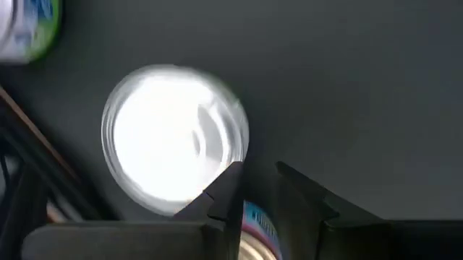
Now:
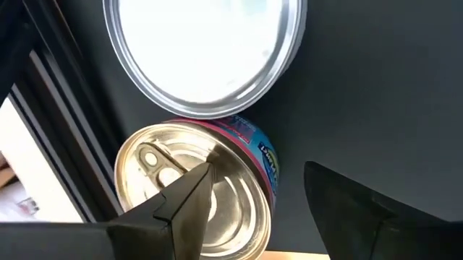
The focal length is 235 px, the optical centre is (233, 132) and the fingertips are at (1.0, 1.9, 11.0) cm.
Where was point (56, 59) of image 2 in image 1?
[68, 201]
